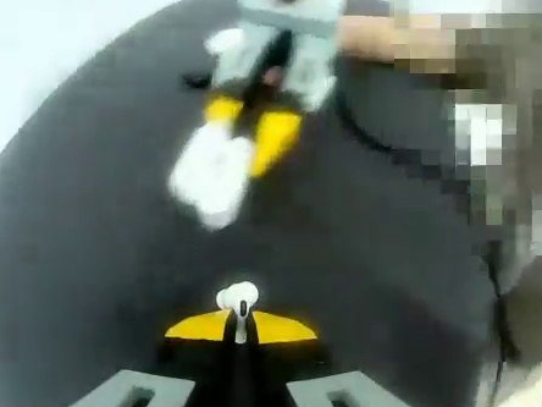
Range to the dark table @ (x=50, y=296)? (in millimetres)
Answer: 141 mm.
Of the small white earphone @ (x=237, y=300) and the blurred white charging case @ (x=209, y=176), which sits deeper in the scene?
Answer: The blurred white charging case.
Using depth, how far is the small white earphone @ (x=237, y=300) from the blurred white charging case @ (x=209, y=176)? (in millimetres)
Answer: 73 mm.
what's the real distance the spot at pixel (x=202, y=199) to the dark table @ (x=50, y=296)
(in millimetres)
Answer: 157 mm.
